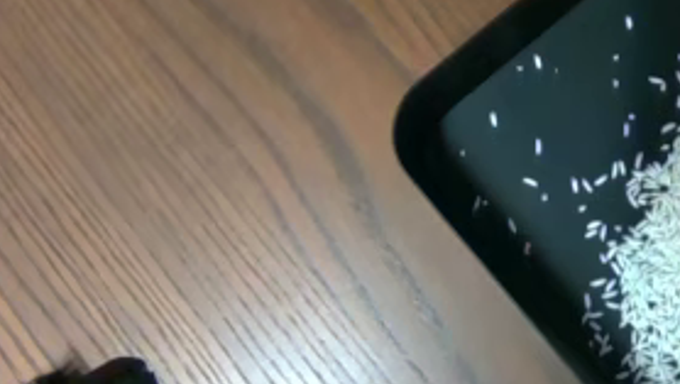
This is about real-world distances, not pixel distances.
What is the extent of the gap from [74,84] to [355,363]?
0.585ft

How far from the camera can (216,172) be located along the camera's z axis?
36.8 cm

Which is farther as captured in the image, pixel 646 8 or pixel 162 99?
pixel 162 99

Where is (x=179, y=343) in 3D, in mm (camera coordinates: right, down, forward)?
(-66, 64, 368)

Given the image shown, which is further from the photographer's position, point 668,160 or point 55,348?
point 55,348

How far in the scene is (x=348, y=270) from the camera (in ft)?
1.160

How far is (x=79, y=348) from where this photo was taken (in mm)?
377

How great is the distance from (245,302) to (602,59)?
0.615 ft

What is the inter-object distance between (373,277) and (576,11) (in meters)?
0.147

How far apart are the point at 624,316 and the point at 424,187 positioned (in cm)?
10.2

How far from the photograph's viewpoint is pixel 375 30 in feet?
1.168

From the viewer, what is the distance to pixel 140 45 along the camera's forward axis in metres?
0.380

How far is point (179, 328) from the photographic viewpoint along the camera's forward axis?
0.368 metres

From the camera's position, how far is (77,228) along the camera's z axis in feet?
1.249

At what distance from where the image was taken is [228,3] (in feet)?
1.219

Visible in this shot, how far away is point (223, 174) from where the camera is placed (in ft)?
1.206

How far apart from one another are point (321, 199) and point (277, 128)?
3.7 cm

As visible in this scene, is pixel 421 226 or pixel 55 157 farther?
pixel 55 157

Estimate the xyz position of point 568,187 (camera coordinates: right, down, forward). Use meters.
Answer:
(0.098, -0.002, 0.333)

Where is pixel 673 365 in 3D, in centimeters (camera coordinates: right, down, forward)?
(13.9, 7.3, 32.0)

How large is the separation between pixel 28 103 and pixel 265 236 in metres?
0.126
